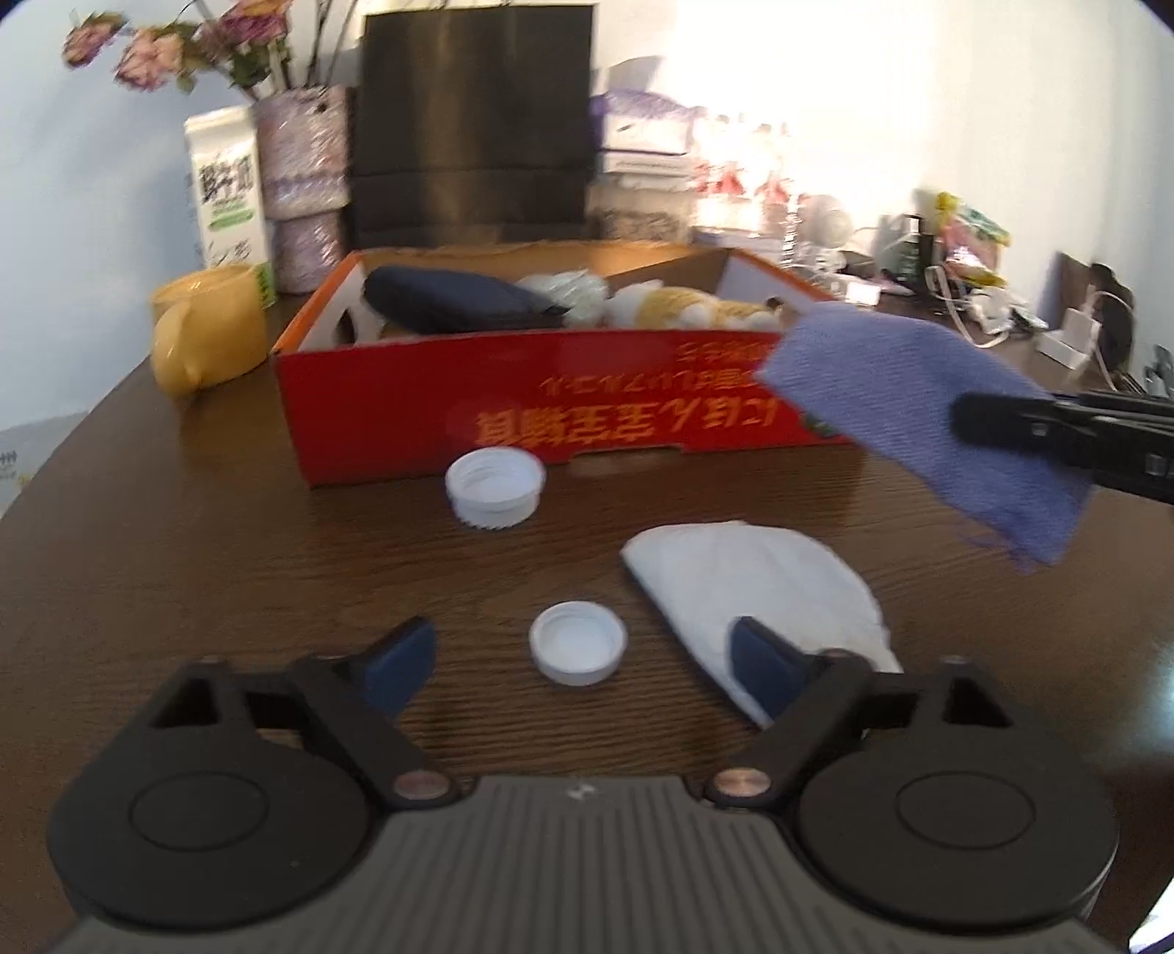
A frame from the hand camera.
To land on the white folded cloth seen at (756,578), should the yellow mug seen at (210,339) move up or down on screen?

Down

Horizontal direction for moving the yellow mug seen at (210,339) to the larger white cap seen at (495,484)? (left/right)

Right

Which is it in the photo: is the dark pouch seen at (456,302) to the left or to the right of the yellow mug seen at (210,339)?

Right

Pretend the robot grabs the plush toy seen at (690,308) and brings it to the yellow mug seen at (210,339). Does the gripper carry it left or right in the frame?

Left

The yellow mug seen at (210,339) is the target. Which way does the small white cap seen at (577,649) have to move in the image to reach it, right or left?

Left

